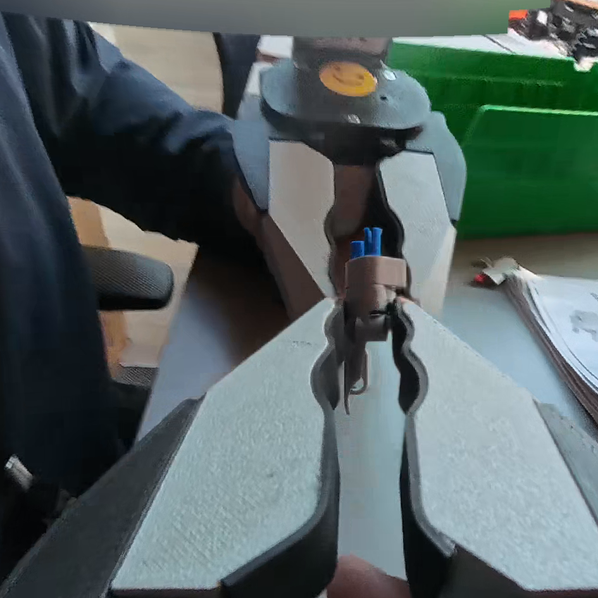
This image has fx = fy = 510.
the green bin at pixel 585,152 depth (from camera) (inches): 14.7
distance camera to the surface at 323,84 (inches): 9.2
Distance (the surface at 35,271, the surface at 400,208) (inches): 6.2
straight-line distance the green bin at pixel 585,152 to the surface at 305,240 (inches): 12.0
